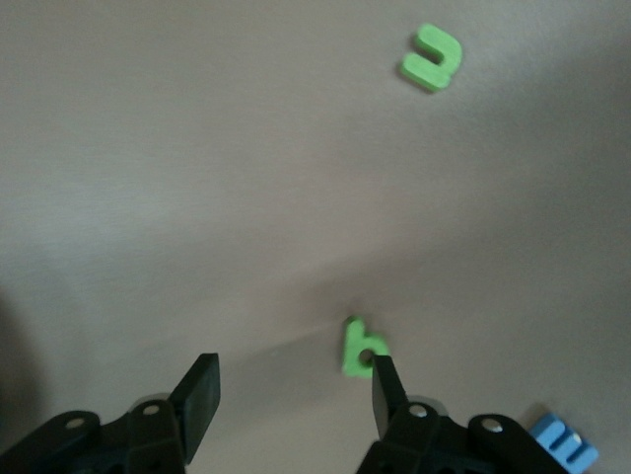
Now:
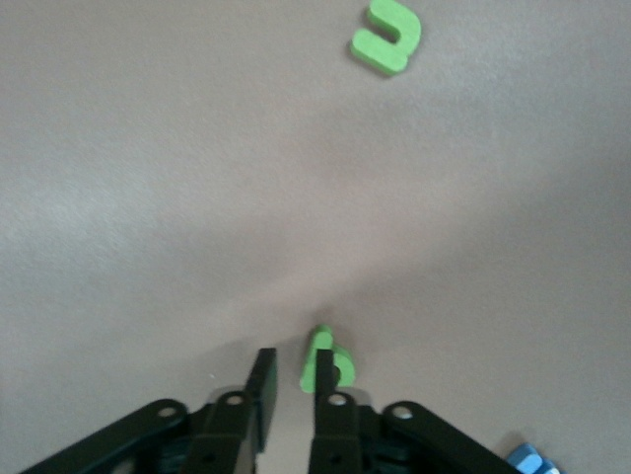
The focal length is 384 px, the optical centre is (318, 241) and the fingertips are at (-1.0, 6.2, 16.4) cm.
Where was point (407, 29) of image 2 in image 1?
[450, 52]
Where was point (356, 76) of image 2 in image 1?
[405, 92]
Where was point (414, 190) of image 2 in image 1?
[452, 189]
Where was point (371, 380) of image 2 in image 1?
[405, 361]
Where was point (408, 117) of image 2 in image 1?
[448, 126]
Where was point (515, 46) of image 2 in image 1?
[540, 65]
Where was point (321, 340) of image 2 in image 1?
[355, 327]
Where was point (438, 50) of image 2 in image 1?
[475, 69]
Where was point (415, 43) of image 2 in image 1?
[456, 64]
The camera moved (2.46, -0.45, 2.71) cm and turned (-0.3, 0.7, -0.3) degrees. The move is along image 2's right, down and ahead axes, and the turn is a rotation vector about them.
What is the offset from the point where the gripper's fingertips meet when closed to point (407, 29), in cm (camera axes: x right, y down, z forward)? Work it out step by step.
Match in image 1: (450, 52)
Lens distortion: small
Without the rotation = (450, 52) rotated by (0.3, -0.7, 0.3) degrees = (446, 51)
Shift in x = 446 - 407 = 39 px
Pixels from centre = 446 - 318 = 128 px
Depth = (focal length * move right - pixels from centre * move ahead) / shift = (384 * 2.46 - 128 * 2.71) / 39 = (944.64 - 346.88) / 39 = 597.76 / 39 = 15.3 cm
Right of the camera = (x - centre x) * depth / focal length = (407 - 318) * 15.3 / 384 = 3.5 cm
Down from the camera = (y - centre y) * depth / focal length = (29 - 241) * 15.3 / 384 = -8.4 cm
From the fingertips = (right, down, depth) - fingertips = (3.5, -8.4, 15.3) - (-1.0, 6.2, 16.4) = (4.5, -14.6, -1.1) cm
Between the fingers? no
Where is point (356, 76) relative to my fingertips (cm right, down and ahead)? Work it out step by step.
Match in image 1: (405, 92)
Lens distortion: small
Without the rotation = (405, 92) rotated by (0.3, -0.7, 0.3) degrees = (401, 91)
Shift in x = 401 - 356 = 45 px
Pixels from centre = 401 - 318 = 83 px
Depth = (focal length * move right - pixels from centre * move ahead) / shift = (384 * 2.46 - 83 * 2.71) / 45 = (944.64 - 224.93) / 45 = 719.71 / 45 = 16.0 cm
Right of the camera = (x - centre x) * depth / focal length = (356 - 318) * 16.0 / 384 = 1.6 cm
Down from the camera = (y - centre y) * depth / focal length = (76 - 241) * 16.0 / 384 = -6.9 cm
From the fingertips = (right, down, depth) - fingertips = (1.6, -6.9, 16.0) - (-1.0, 6.2, 16.4) = (2.6, -13.1, -0.4) cm
Between the fingers? no
